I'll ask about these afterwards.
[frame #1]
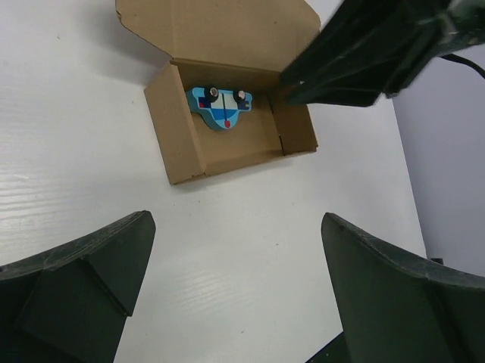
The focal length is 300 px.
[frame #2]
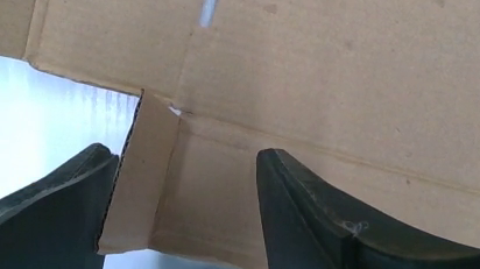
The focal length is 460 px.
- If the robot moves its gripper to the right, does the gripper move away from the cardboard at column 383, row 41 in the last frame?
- No.
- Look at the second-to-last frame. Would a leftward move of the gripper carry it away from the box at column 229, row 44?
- No.
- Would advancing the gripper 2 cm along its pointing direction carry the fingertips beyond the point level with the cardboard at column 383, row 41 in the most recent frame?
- No.
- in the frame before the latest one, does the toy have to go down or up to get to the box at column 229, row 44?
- Up.
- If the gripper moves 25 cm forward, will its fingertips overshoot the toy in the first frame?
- Yes.
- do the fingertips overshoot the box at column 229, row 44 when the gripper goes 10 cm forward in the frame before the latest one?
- No.
